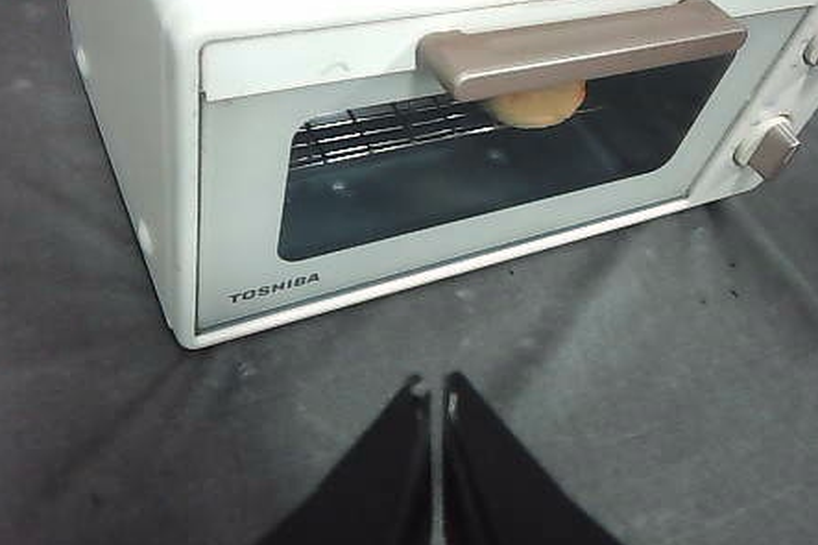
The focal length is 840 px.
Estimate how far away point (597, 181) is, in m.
0.450
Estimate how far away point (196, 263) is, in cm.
33.3
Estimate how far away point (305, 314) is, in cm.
39.4
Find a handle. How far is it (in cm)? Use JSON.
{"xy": [488, 63], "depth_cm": 28.2}
